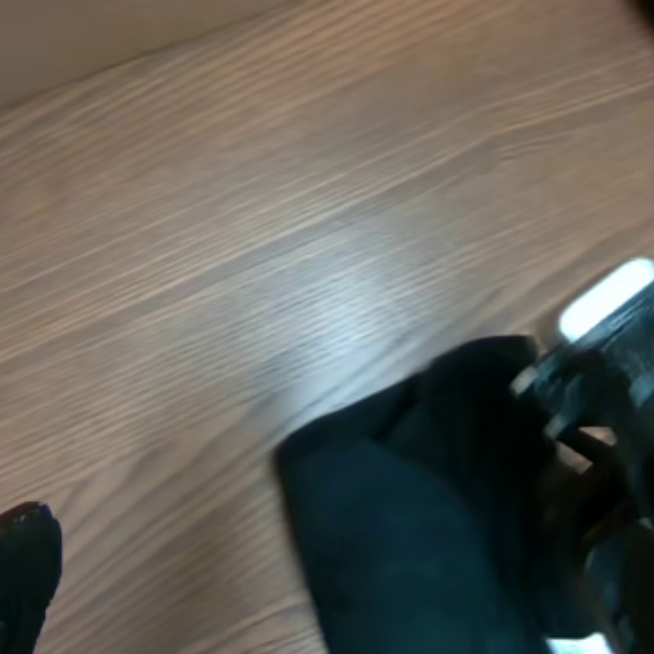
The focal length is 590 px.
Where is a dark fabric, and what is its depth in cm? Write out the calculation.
Position in the image: (409, 469)
Edge pixels: (286, 495), (533, 495)
Apparent size = 533 - 286 = 247 px
True size ≈ 15.0 cm
Depth = focal length × true size / apparent size = 590 × 15.0 / 247 = 35.8 cm
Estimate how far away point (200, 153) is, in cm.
40.9
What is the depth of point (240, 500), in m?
0.376
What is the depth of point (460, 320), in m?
0.408
